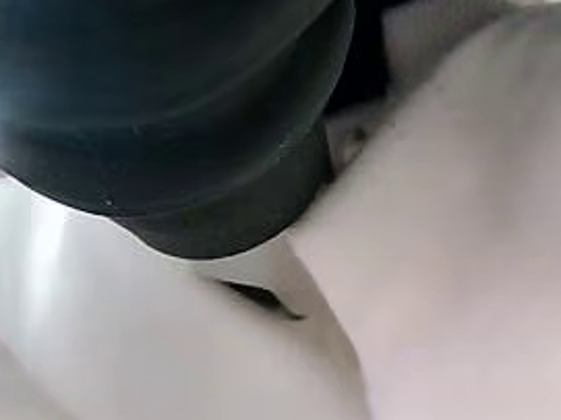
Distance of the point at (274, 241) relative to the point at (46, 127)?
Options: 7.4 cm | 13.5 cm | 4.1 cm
4.1 cm
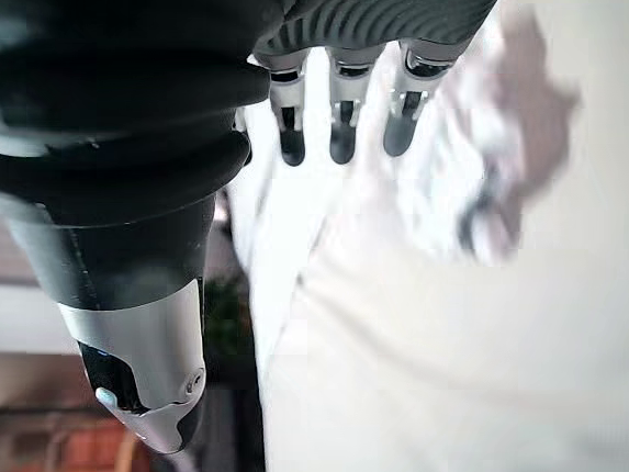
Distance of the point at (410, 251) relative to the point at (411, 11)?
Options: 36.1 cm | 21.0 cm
36.1 cm
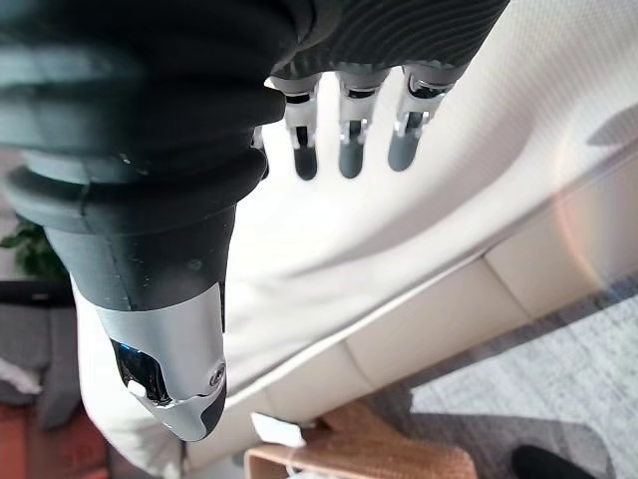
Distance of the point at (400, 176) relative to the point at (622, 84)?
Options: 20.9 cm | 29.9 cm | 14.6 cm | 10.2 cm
14.6 cm
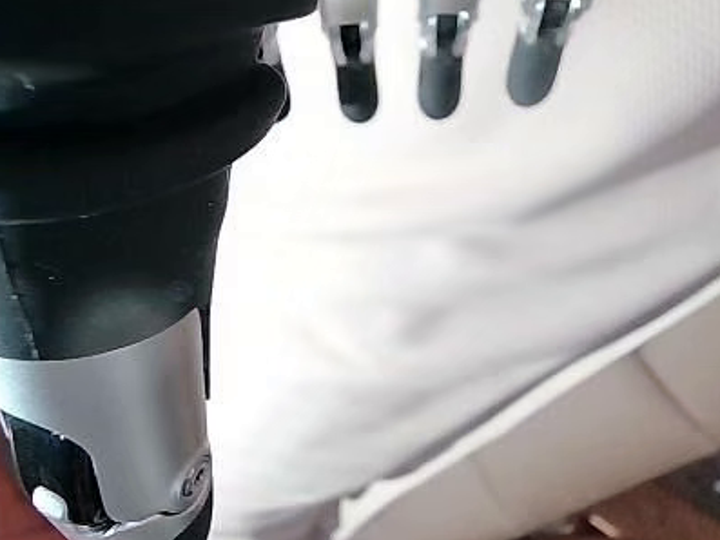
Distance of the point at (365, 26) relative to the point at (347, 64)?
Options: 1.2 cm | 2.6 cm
1.2 cm
